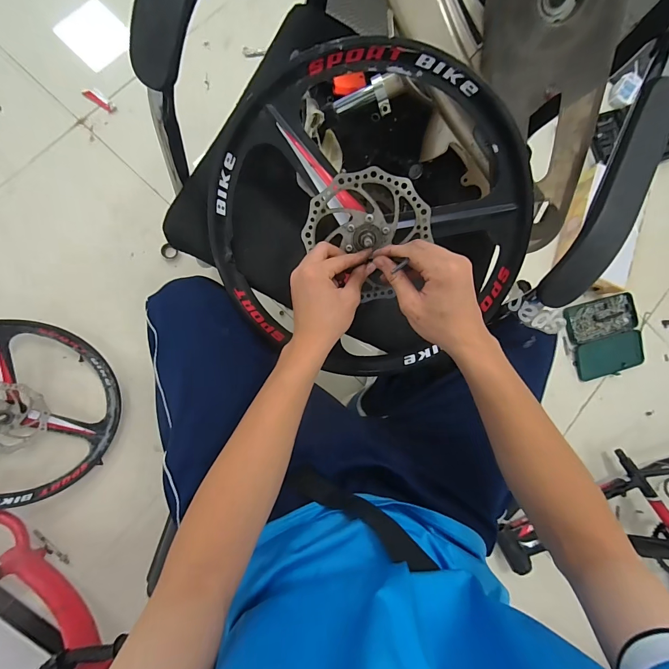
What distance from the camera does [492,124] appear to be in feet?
1.337

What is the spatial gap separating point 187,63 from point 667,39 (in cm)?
100.2

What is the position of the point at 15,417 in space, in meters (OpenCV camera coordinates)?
(-0.693, 0.180, 0.754)

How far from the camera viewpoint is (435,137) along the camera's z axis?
477 millimetres

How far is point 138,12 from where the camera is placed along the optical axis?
0.312 m

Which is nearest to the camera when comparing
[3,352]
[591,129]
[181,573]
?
[181,573]

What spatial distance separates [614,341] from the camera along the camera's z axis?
3.705ft

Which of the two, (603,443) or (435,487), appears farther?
(603,443)

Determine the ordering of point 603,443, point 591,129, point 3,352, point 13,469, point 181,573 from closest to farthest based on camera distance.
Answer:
point 181,573
point 591,129
point 3,352
point 13,469
point 603,443

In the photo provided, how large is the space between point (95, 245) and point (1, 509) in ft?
2.110

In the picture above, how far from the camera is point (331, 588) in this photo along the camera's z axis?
0.325 metres

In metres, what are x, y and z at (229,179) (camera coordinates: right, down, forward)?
(-0.136, -0.201, 0.450)

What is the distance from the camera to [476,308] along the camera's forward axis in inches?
13.77

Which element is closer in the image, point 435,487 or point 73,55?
point 435,487

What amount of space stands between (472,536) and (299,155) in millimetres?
530

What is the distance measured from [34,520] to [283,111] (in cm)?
102.8

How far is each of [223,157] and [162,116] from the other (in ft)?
0.241

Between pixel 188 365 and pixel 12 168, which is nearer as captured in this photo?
pixel 188 365

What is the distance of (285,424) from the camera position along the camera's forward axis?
353 mm

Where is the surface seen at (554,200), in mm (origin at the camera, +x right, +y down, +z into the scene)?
(300, -183, 473)

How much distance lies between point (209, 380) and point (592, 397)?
1.215 metres

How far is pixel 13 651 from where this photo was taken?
2.363 feet

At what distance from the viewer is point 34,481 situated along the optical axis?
86.4 cm
